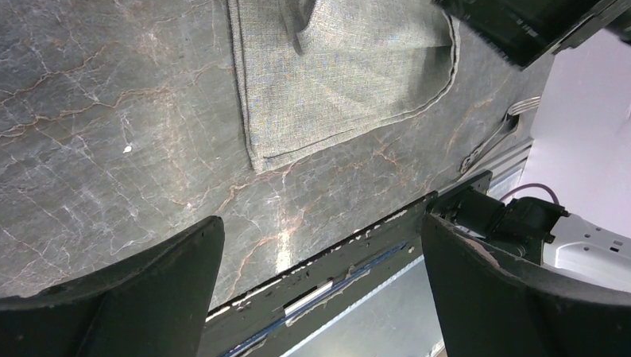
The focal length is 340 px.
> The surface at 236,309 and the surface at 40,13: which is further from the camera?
the surface at 236,309
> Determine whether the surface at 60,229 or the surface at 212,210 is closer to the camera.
the surface at 60,229
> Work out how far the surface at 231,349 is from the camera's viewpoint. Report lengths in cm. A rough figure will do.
around 33 cm
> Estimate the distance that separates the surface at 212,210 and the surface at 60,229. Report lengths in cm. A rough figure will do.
around 9 cm
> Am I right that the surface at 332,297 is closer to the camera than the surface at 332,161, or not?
no
